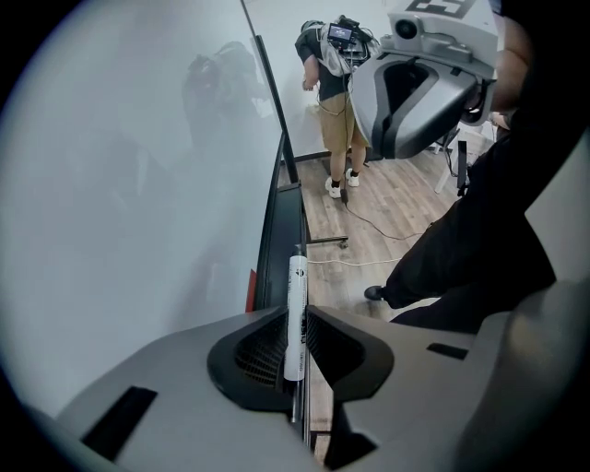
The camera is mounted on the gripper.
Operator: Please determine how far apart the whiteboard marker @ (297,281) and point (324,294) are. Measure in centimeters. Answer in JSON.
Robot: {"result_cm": 83.7}
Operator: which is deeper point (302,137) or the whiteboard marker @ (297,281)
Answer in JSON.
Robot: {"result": "point (302,137)"}
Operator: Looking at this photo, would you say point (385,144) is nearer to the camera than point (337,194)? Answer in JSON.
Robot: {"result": true}
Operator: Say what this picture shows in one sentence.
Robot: A fisheye view from a gripper holding a white marker-like object next to a pale board, with people and a second gripper in the room beyond.
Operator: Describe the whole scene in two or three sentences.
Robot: A gripper's grey and black jaws hold a white marker-like cylinder beside a large pale, glossy board with a dark ledge. Beyond it, a person in tan shorts stands with their back to the camera, wearing a pack with a small screen and cables. Another grey gripper is at the upper right, near someone in black trousers, and cables run across the wood-look floor.
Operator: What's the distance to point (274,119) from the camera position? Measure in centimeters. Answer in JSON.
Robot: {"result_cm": 30.2}
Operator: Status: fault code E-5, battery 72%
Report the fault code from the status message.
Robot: E-5
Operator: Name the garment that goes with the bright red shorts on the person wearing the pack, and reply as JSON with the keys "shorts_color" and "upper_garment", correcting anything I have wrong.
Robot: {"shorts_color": "tan, not bright red", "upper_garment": "dark shirt"}
